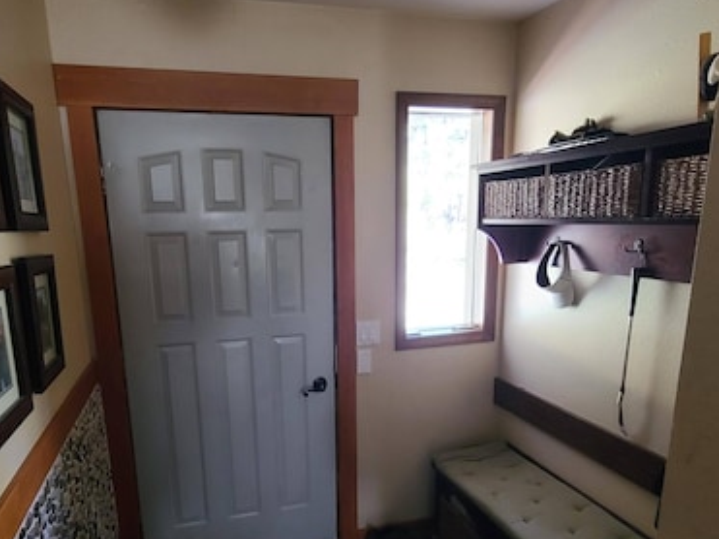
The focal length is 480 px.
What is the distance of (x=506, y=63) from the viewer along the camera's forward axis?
90.9 inches

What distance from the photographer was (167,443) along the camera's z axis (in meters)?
1.92

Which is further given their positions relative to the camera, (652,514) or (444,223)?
(444,223)

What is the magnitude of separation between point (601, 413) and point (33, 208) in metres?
2.02

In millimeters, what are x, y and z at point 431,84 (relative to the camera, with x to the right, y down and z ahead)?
(289, -761, 2201)

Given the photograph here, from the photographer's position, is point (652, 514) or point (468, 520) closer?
point (652, 514)

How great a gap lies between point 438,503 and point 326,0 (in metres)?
2.19

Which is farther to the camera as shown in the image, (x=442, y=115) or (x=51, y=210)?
(x=442, y=115)

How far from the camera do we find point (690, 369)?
0.78 m

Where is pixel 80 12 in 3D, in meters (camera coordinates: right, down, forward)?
(-0.99, -0.89, 1.76)

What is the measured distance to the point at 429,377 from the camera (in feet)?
7.52

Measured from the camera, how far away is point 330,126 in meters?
2.06

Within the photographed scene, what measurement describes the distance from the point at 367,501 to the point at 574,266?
1.41 m

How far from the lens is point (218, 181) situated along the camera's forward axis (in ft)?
6.29

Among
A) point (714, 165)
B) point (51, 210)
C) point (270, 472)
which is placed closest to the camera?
point (714, 165)

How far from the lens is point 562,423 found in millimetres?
2003

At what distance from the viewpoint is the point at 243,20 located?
75.6 inches

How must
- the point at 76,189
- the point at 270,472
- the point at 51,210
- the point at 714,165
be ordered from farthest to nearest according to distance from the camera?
the point at 270,472, the point at 76,189, the point at 51,210, the point at 714,165

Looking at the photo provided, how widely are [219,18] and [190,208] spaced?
700 mm

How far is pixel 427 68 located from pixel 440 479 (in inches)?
71.3

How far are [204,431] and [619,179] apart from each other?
5.77 ft

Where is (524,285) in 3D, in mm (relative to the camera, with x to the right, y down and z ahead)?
(727, 95, 2245)

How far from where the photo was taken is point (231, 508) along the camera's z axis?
2023mm
